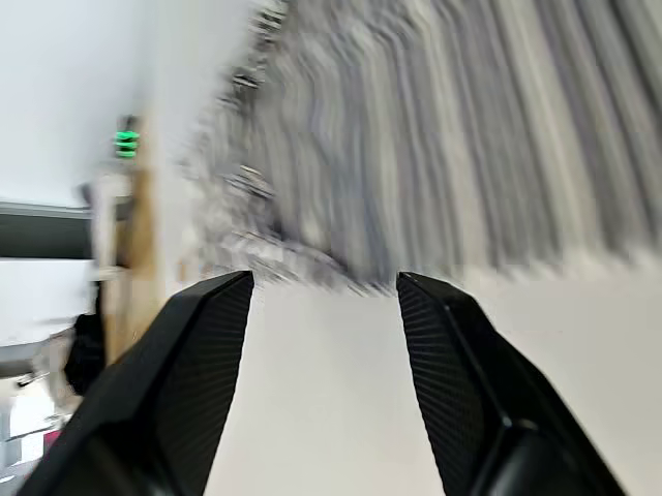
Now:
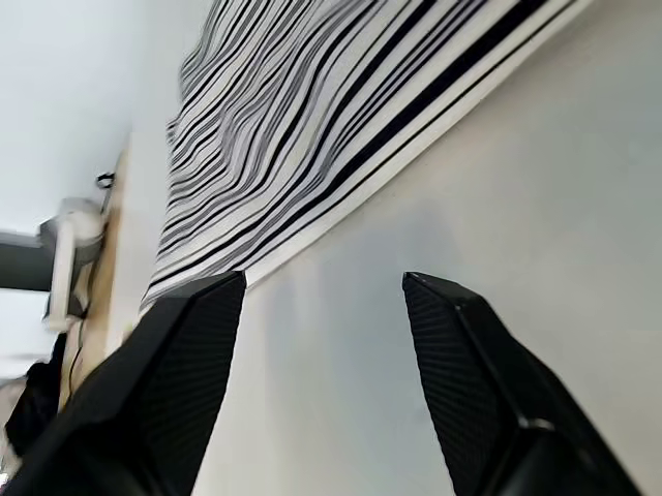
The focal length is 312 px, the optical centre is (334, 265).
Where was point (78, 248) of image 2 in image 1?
[115, 206]
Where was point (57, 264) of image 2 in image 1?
[100, 221]
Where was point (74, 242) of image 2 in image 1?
[112, 201]
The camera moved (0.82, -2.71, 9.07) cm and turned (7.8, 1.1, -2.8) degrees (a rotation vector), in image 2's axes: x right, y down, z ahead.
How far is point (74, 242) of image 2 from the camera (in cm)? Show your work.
Match in image 1: (112, 201)
Lens distortion: small
Corrected for the turn = (112, 201) rotated by (-7.8, -1.1, 2.8) degrees = (110, 233)
Parallax in x = 110 - 74 = 36 px
Pixels from centre = 110 - 334 = -224 px
Depth = (focal length · move right - pixels from centre · move ahead) / parallax = (312 · 0.82 - (-224) · 9.07) / 36 = (255.84 - (-2031.68)) / 36 = 2287.52 / 36 = 63.5 cm
